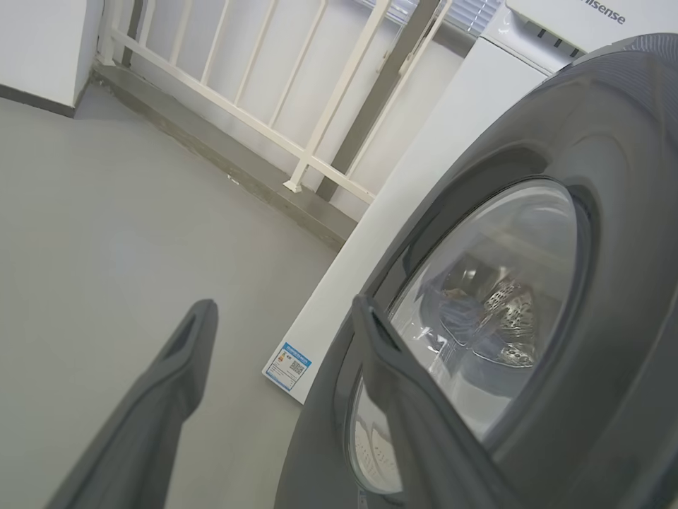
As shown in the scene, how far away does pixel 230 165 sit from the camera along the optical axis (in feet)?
4.162

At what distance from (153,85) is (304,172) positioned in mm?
808

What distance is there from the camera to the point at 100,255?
0.703 meters

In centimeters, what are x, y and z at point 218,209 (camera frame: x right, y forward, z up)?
(-40.2, 110.9, 14.9)

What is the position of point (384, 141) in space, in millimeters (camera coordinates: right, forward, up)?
(172, 1351, 437)

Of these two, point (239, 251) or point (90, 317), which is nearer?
point (90, 317)

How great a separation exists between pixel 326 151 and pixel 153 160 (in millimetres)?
658

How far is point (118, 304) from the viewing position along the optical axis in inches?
25.30

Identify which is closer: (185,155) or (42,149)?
(42,149)

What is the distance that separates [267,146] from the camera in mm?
1397

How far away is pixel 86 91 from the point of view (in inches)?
49.06

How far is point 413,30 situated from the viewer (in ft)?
3.947

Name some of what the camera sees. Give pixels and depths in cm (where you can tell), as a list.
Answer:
- blue sticker [288,365]: 66.5 cm
- white railing [263,129]: 125.4 cm
- door [634,141]

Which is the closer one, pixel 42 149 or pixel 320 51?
pixel 42 149

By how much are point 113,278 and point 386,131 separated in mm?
1071

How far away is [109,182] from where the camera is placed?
0.899 metres

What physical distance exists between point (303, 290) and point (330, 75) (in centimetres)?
77.7

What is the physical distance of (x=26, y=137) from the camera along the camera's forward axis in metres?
0.850
